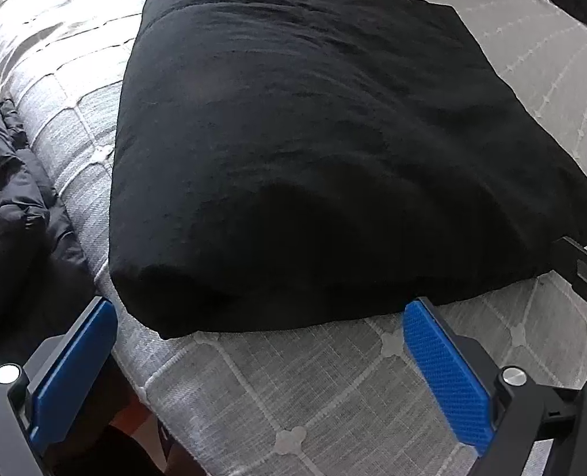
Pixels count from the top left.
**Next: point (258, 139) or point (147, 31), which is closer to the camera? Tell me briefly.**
Pretty sure it's point (258, 139).

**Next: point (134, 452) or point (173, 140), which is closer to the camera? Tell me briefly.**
Pretty sure it's point (173, 140).

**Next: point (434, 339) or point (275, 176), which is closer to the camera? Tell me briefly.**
Pretty sure it's point (434, 339).

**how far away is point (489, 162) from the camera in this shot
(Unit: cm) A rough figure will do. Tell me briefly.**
Its depth is about 18 centimeters.

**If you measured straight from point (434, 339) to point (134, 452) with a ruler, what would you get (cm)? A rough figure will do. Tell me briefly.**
Around 35 centimeters.

